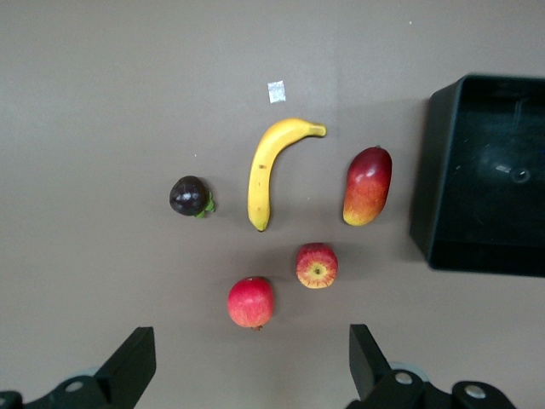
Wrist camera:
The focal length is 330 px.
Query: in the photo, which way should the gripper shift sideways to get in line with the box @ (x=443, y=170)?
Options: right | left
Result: right
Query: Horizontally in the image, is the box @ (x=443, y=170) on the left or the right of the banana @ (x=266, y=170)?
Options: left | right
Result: right
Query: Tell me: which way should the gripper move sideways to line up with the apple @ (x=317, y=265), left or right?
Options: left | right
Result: right
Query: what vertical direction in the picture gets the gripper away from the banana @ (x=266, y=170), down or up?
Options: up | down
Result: down
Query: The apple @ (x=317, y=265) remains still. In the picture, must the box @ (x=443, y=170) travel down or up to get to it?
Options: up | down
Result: down
